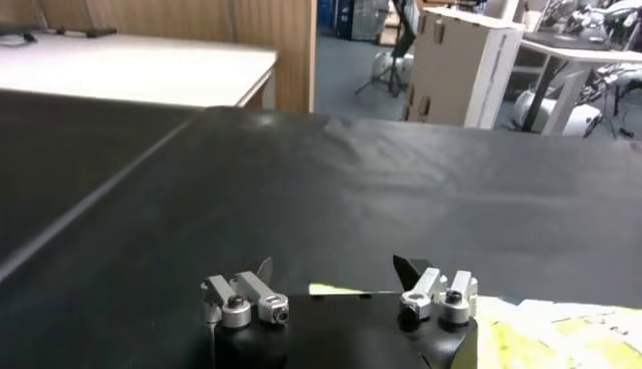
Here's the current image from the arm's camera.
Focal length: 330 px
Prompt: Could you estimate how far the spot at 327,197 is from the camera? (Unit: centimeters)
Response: 34 centimeters

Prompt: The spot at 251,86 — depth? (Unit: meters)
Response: 0.71 meters

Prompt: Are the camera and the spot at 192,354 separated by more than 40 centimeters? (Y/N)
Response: N

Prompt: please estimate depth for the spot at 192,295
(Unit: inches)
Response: 9 inches

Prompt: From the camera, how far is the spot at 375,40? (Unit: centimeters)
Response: 563 centimeters

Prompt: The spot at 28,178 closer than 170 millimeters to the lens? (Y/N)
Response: N

